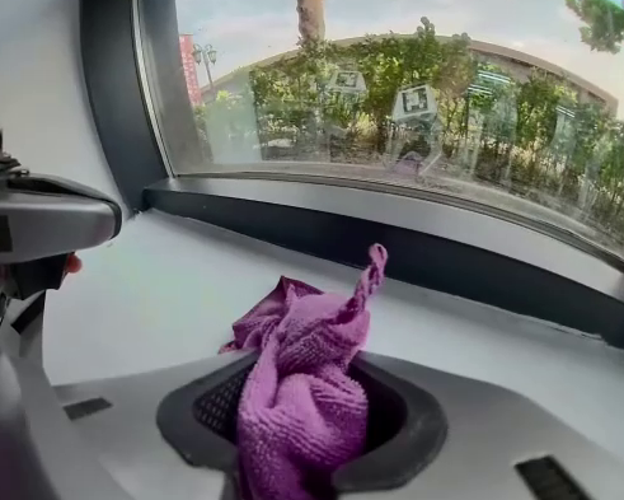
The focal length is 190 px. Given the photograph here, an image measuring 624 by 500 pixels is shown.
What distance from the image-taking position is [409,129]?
16.0 centimetres

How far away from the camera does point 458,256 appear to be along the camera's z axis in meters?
0.117

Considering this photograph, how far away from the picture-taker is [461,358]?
3.94 inches

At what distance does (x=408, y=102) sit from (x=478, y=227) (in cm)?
13.0

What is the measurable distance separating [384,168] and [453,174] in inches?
2.81

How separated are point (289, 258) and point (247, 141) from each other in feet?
0.671

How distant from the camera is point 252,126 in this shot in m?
0.245

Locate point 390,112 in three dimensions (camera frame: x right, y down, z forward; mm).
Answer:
(79, -136, 160)

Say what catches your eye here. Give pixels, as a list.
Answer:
- cloth (303, 392)

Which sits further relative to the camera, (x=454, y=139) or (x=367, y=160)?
(x=367, y=160)

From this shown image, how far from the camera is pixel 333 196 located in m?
0.180

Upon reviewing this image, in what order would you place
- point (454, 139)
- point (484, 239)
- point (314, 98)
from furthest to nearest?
point (314, 98) → point (454, 139) → point (484, 239)

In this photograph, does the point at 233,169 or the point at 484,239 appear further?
the point at 233,169

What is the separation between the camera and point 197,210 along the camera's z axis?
26.1 centimetres

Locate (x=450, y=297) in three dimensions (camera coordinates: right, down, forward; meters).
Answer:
(0.113, 0.038, 0.135)

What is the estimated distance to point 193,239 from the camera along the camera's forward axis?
240 millimetres

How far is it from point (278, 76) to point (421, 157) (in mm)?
193

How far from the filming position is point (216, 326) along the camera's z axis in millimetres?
139
